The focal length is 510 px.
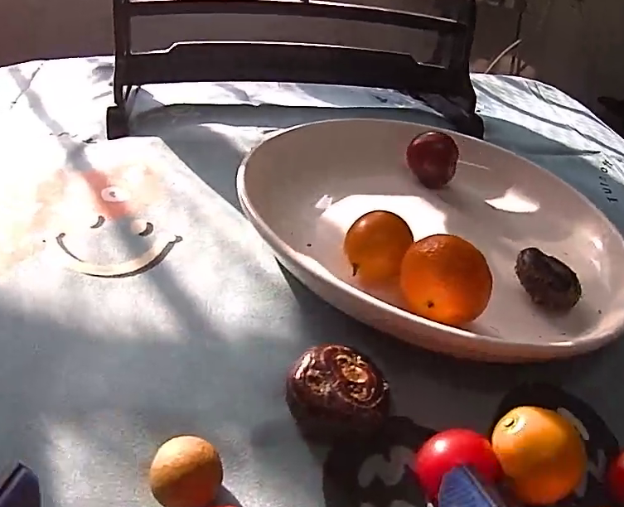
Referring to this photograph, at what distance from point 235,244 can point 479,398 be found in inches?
6.15

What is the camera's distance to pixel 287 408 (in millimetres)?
202

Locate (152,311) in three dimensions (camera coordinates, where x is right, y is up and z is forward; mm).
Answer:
(-77, -28, 237)

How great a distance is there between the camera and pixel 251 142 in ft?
1.279

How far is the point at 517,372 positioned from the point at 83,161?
32.1cm

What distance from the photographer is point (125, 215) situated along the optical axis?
29.8 cm

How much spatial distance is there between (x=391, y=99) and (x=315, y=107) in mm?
123

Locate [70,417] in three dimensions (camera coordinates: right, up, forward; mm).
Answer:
(-94, -64, 177)

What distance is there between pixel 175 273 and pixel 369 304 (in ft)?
0.361

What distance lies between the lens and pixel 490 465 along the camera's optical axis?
0.171 meters

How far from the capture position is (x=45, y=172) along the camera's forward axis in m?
0.328

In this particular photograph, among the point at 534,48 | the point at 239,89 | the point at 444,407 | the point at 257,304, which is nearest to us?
the point at 444,407

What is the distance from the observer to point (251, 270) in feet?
0.892

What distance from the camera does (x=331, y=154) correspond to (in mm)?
371

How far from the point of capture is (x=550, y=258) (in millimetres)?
277

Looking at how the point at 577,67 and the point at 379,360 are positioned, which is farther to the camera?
the point at 577,67

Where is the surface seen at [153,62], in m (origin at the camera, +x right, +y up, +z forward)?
(-0.145, 0.188, 0.451)

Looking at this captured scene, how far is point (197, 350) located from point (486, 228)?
0.219 metres

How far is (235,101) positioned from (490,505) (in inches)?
18.74

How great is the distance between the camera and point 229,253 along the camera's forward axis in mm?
280

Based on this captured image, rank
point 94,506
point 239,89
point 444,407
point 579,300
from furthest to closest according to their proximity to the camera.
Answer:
point 239,89, point 579,300, point 444,407, point 94,506

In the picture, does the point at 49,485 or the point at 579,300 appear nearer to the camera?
the point at 49,485
